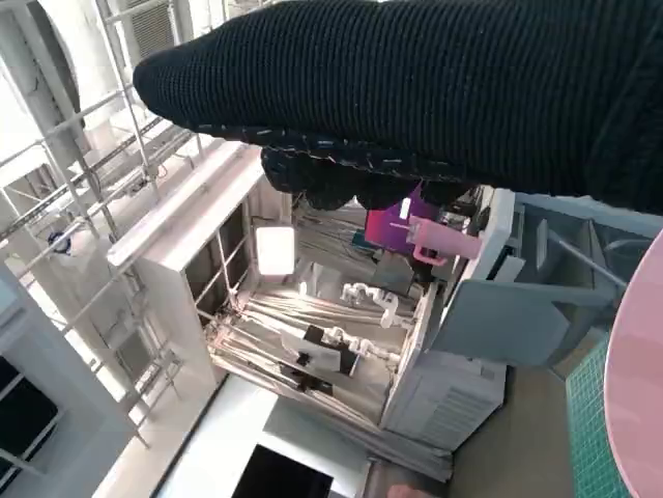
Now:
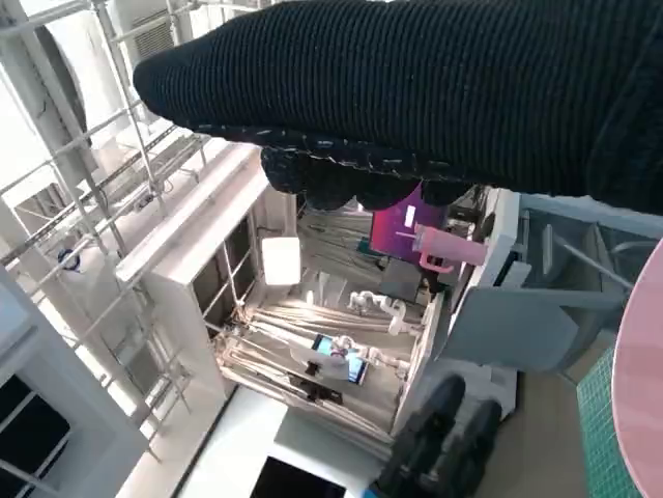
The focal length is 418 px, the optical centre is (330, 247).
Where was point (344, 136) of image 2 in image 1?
on the gripper
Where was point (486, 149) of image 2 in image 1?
on the gripper
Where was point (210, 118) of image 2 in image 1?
on the gripper
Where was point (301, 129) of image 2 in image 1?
on the gripper
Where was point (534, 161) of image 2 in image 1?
on the gripper
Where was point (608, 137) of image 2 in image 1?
on the gripper
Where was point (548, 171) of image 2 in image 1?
on the gripper
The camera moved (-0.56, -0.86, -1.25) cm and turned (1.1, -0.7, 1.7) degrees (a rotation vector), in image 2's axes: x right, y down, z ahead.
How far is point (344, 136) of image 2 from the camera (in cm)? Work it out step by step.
Same point in image 1: it moves with the camera, so can't triangulate
Estimated depth ~ 7.3 cm
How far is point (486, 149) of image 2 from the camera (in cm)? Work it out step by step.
Same point in image 1: it moves with the camera, so can't triangulate
Estimated depth ~ 6.6 cm
